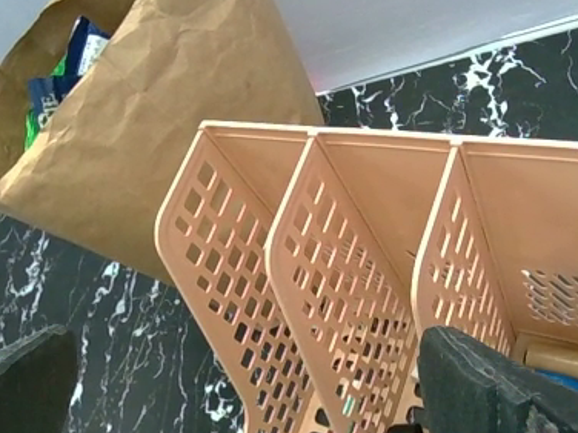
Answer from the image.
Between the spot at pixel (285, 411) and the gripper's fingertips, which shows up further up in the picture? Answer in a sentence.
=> In the picture, the gripper's fingertips appear further up.
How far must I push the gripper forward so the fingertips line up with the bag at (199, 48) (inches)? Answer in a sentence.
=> The forward offset of the bag from the gripper's fingertips along the approach axis is 12.5 inches.
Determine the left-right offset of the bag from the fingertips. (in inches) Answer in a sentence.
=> I need to move sideways to line up with the bag, and the move is 1.8 inches left.
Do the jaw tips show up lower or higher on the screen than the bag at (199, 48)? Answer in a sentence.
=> The jaw tips are lower in the 2D image.
